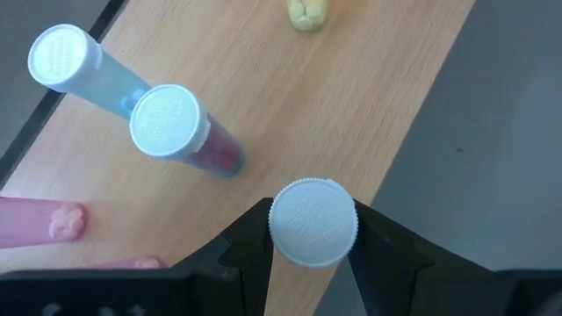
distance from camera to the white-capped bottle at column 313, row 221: 3.4 in
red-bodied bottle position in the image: column 172, row 127
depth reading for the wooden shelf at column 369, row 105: 5.9 in
